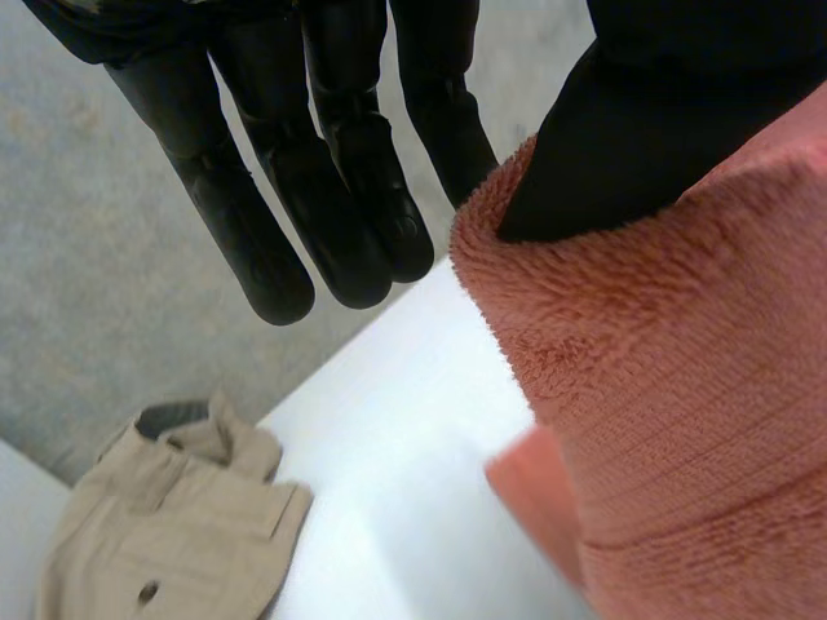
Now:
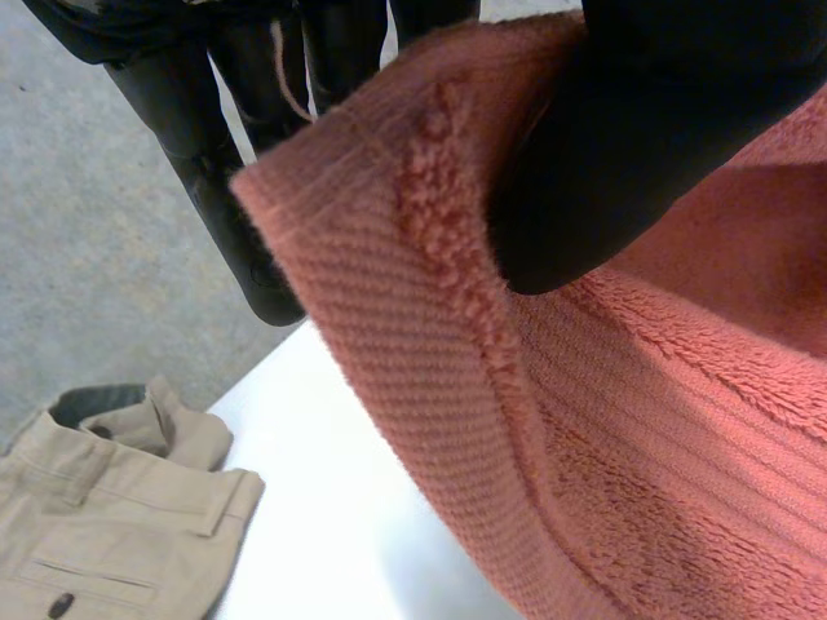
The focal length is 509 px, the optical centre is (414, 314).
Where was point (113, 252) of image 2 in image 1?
[180, 282]
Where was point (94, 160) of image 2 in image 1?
[167, 202]
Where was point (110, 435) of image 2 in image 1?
[182, 449]
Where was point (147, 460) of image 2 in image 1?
[213, 471]
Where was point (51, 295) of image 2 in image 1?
[127, 320]
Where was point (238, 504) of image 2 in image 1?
[291, 512]
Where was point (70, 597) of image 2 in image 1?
[154, 586]
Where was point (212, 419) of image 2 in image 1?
[264, 433]
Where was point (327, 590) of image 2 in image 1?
[371, 590]
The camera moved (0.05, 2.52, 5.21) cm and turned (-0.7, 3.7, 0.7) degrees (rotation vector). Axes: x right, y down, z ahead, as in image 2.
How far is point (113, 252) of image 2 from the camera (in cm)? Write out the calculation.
Same point in image 1: (180, 282)
Lens distortion: small
Without the rotation = (180, 282) rotated by (0.7, -3.7, -0.7) degrees = (138, 278)
Disparity in y = 278 - 252 = 26 px
Pixels from centre = 278 - 314 = -36 px
Depth = (focal length * move down - pixels from centre * move ahead) / disparity = (509 * 2.52 - (-36) * 5.21) / 26 = (1282.68 - (-187.56)) / 26 = 1470.24 / 26 = 56.5 cm
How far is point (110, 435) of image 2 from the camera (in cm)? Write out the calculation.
Same point in image 1: (182, 449)
Lens distortion: small
Without the rotation = (182, 449) rotated by (0.7, -3.7, -0.7) degrees = (144, 450)
Disparity in x = 144 - 110 = 34 px
Pixels from centre = 144 - 414 = -270 px
Depth = (focal length * move right - pixels from centre * move ahead) / disparity = (509 * 0.05 - (-270) * 5.21) / 34 = (25.45 - (-1406.7)) / 34 = 1432.15 / 34 = 42.1 cm
